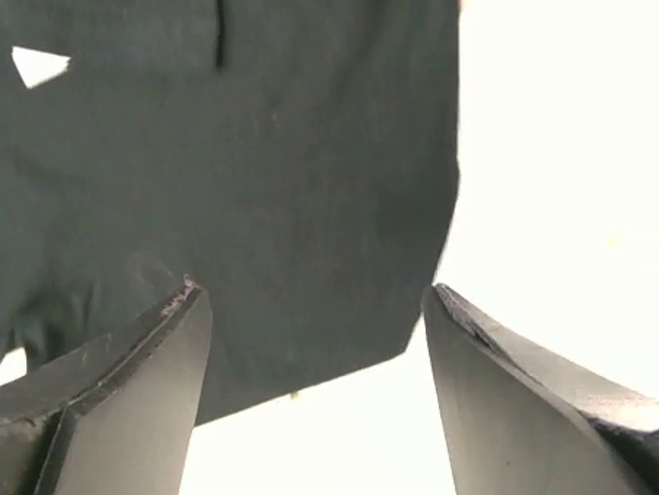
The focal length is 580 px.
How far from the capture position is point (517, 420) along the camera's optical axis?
0.264 ft

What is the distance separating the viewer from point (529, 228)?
208 mm

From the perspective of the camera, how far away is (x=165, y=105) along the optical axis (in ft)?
0.768

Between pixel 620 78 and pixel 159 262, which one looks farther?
pixel 159 262

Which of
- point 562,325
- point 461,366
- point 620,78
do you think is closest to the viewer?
point 461,366

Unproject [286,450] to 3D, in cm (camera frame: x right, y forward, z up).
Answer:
(-2.1, 28.6, -9.9)

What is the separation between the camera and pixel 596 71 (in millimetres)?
182

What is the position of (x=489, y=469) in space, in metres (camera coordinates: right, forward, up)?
(0.026, 0.094, -0.036)

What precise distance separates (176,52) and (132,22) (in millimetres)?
22

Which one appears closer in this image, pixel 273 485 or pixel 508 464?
pixel 508 464

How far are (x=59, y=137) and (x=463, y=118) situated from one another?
177mm

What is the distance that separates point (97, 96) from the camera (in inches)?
9.52

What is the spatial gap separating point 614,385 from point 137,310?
237 mm

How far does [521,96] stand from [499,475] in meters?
0.139

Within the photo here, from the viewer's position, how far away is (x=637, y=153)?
0.188 metres

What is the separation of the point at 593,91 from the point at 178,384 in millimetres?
155

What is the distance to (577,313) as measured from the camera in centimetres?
21.5

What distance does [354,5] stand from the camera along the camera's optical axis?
197 mm

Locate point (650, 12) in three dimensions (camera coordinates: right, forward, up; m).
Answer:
(0.097, 0.172, 0.071)

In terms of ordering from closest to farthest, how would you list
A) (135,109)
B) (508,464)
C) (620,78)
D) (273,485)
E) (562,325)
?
(508,464) → (620,78) → (562,325) → (135,109) → (273,485)

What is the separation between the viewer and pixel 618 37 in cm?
17.7

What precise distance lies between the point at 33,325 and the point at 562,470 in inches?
11.75
